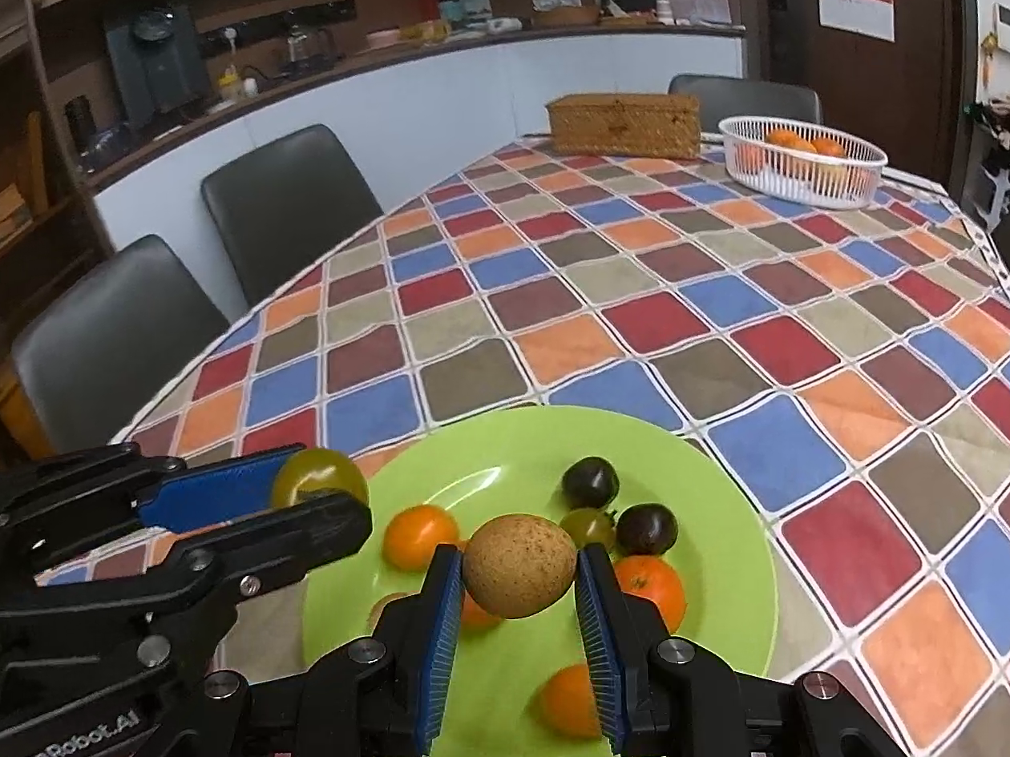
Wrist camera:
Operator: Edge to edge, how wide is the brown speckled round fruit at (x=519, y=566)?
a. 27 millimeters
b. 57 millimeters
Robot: a
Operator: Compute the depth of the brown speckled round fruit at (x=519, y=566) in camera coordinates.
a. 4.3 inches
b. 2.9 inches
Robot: a
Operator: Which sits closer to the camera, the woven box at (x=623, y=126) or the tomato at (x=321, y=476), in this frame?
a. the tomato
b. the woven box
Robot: a
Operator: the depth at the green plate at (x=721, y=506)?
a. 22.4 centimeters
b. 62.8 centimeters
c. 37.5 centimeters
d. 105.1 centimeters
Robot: a
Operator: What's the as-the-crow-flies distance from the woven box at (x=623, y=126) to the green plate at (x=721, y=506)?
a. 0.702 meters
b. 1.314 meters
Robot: a
